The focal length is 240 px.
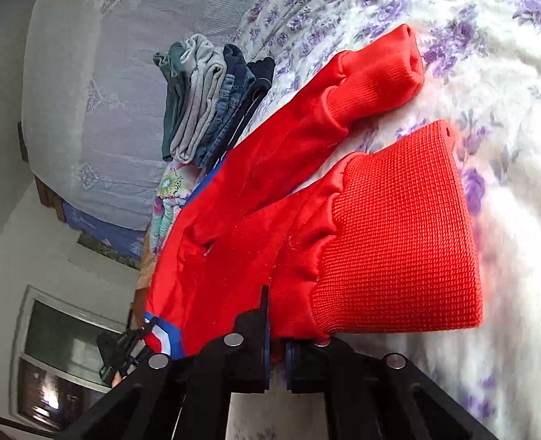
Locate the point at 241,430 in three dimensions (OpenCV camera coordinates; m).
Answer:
(-0.020, 0.131, 0.108)

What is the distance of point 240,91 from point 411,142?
1.323ft

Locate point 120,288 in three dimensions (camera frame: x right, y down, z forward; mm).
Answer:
(-1238, 545, 1659)

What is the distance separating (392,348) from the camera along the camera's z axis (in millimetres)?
67

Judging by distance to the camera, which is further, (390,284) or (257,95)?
(257,95)

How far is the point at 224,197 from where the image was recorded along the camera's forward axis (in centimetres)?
32.6

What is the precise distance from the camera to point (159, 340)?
1.247 feet

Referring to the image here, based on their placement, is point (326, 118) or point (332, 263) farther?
point (326, 118)

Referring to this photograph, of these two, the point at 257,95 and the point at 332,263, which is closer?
the point at 332,263

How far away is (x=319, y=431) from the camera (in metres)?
0.07

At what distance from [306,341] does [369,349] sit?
0.97 inches

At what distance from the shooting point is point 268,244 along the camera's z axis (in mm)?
158

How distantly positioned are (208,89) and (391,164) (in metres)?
0.41

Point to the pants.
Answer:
(275, 184)

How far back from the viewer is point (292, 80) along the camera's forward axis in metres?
0.29

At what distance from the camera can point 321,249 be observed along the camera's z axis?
0.277 feet

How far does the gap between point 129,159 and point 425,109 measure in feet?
3.85

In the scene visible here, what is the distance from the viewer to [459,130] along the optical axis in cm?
6.6
